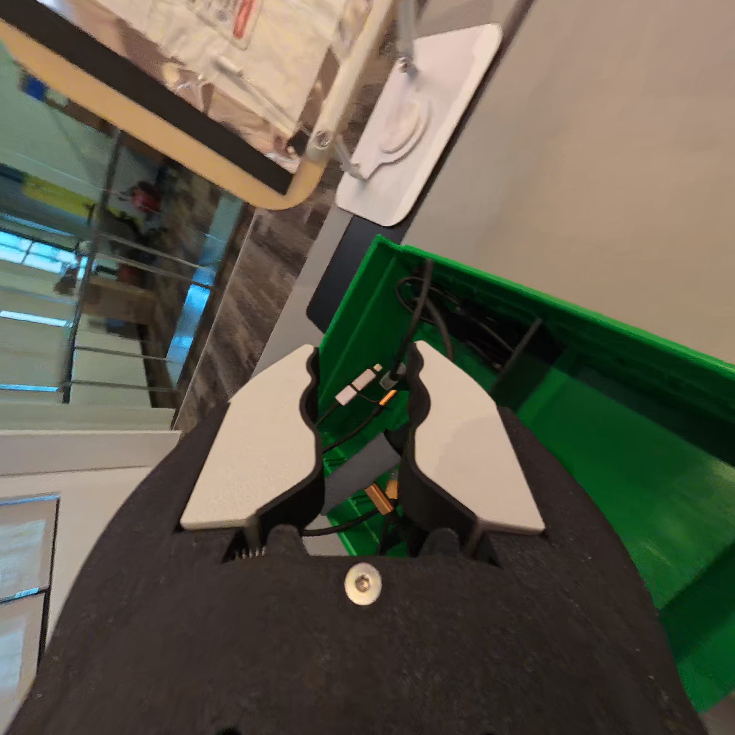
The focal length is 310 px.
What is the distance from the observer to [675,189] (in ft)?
0.693

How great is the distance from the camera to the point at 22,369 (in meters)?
3.247

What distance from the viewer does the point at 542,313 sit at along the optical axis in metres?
0.182

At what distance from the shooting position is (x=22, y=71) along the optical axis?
3.535 m

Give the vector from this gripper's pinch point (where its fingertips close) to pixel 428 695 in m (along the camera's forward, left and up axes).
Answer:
(-0.105, -0.009, -0.050)

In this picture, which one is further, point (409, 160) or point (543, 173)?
point (409, 160)

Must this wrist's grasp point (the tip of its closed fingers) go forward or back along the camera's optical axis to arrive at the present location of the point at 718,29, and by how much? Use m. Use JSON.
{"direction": "forward", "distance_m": 0.065}

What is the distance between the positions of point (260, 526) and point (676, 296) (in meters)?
0.277

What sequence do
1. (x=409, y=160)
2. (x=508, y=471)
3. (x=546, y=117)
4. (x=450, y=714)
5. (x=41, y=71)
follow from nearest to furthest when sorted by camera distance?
(x=450, y=714) < (x=508, y=471) < (x=41, y=71) < (x=546, y=117) < (x=409, y=160)

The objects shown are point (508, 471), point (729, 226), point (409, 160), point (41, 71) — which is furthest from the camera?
point (409, 160)

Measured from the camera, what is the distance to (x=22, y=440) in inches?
87.23

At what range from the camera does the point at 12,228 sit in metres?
4.971

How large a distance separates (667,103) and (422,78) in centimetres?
28.1

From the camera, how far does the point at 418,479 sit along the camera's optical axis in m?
0.071

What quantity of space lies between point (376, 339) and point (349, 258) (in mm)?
180

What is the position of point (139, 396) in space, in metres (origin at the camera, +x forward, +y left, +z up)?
(3.485, 2.572, -0.327)

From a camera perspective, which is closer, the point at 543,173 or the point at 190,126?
the point at 190,126

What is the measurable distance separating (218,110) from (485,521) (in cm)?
33.8

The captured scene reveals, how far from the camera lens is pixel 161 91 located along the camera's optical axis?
0.237m

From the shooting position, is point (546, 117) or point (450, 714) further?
point (546, 117)

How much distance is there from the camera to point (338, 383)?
312mm

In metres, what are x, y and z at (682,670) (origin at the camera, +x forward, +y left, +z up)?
(0.144, -0.147, -0.142)

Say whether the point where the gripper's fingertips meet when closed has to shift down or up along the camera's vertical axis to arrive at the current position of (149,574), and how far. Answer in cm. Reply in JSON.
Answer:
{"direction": "down", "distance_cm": 4.4}

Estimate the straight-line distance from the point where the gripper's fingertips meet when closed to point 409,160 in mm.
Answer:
347

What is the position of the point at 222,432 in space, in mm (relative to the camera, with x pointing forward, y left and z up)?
(82, 38, -17)

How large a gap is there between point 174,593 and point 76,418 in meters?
3.594

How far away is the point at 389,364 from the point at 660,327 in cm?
21.9
